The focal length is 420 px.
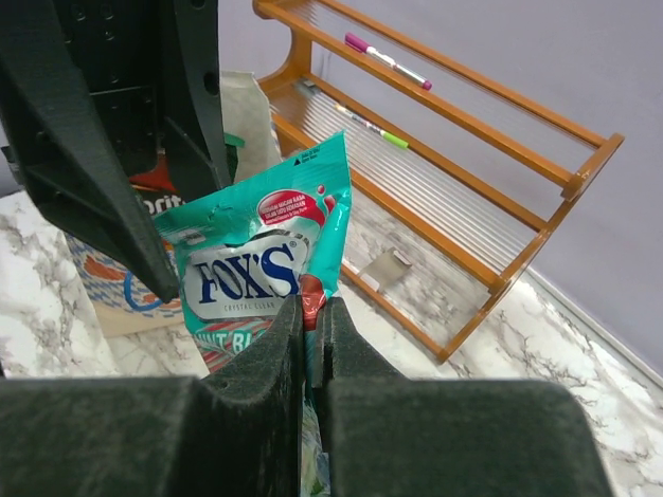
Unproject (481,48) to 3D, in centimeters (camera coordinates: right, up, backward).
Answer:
(22.4, 30.0, -61.8)

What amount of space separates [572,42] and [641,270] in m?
0.316

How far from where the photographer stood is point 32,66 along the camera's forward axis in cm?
13.4

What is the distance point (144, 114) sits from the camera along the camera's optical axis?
0.195 meters

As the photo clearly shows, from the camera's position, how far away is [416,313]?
0.628m

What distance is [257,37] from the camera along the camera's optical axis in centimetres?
83.0

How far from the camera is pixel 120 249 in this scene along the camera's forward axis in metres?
0.175

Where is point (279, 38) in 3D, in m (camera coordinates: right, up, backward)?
(-0.108, 0.434, -0.859)

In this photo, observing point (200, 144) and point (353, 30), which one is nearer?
point (200, 144)

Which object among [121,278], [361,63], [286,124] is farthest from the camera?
[286,124]

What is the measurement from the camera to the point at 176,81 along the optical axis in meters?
0.175

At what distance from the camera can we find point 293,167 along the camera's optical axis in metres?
0.145

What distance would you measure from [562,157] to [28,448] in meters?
0.504

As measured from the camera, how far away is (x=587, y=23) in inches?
19.47

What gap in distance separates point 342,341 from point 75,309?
2.025ft

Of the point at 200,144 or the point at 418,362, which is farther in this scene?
the point at 418,362

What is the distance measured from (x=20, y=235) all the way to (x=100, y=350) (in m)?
0.268
